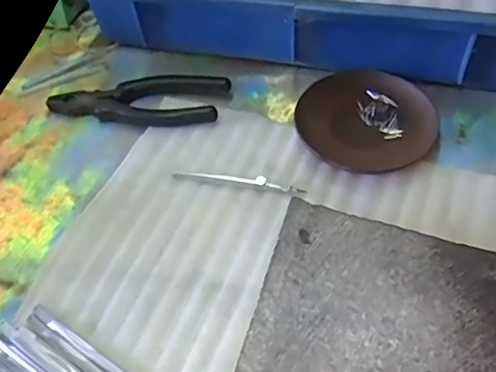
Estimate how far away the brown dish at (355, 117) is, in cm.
45.2
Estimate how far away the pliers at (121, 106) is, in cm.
48.1
